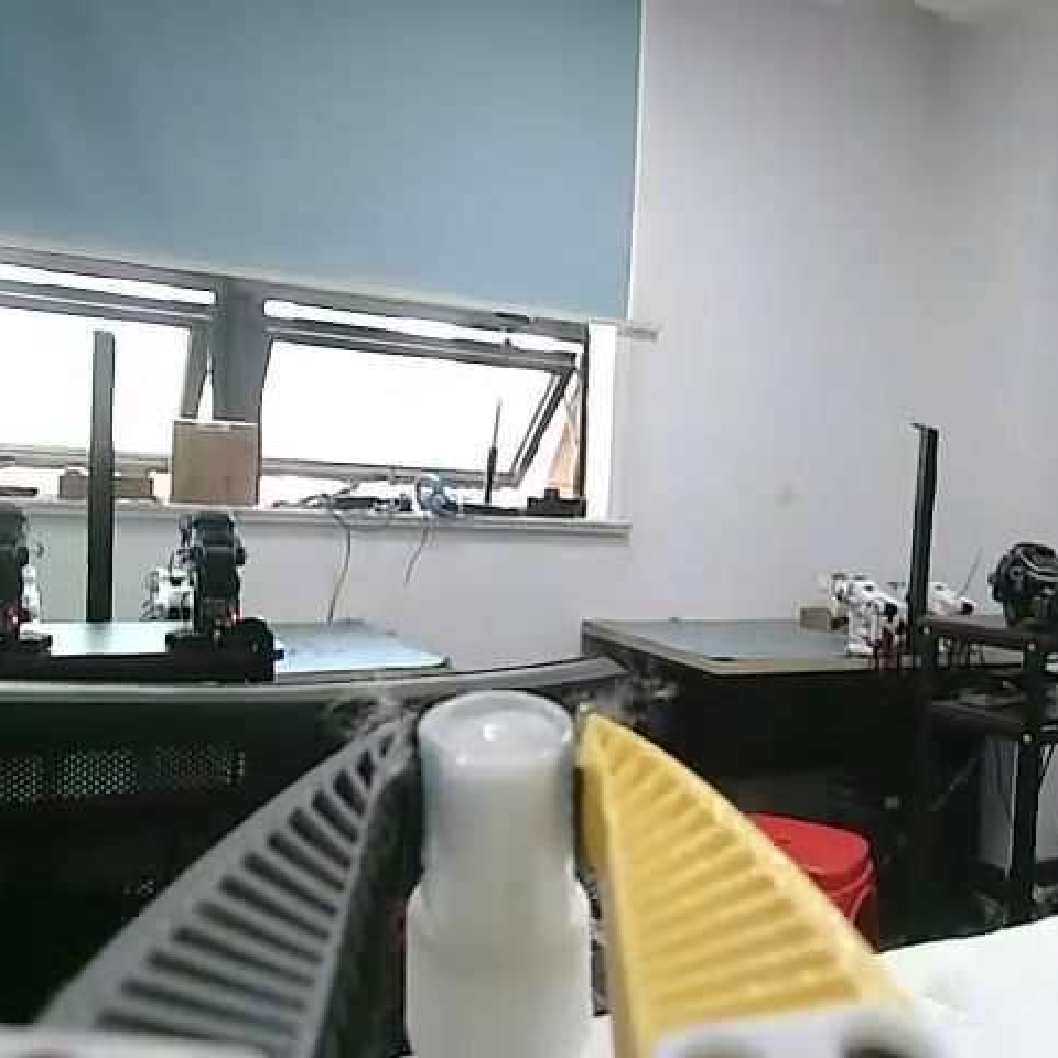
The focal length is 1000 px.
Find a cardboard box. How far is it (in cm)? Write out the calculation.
Position in the image: (214, 463)
Opposite edges: (170, 461), (258, 465)
Span in the image = √((258 − 170)² + (465 − 461)²) = 88 px
Actual span ≈ 17.5 cm
Depth = focal length × actual span ÷ span in the image = 1000 × 17.5 ÷ 88 = 198.9 cm
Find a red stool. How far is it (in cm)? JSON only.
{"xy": [832, 854], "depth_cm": 201.9}
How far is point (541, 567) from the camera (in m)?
2.532
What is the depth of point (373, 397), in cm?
240.6
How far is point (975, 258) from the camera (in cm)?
304.7
